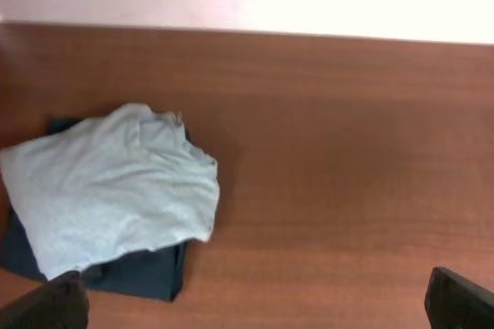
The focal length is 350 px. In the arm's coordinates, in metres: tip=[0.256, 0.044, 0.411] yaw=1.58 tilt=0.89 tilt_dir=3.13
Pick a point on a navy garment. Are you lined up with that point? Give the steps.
Navy garment: pixel (144, 275)
Spot straight below the gripper: (246, 319)
Gap right in the picture: about -0.135 m
Gap up in the picture: about 0.050 m
Picture right, in the arm's axes = (cos(yaw), sin(yaw)) = (cos(1.58), sin(1.58)) = (-0.009, 1.000)
Picture up, in the arm's axes = (-sin(yaw), cos(yaw)) = (-1.000, -0.009)
Move = gap right * picture right + gap up * picture up = -0.135 * (-0.009, 1.000) + 0.050 * (-1.000, -0.009) = (-0.049, -0.135) m
New position = tip + move = (0.256, 0.044) + (-0.049, -0.135) = (0.207, -0.091) m
Length of the move = sqrt((-0.049)^2 + (-0.135)^2) = 0.144 m
Lined up (within 0.02 m)? 0.144 >= 0.02, so no
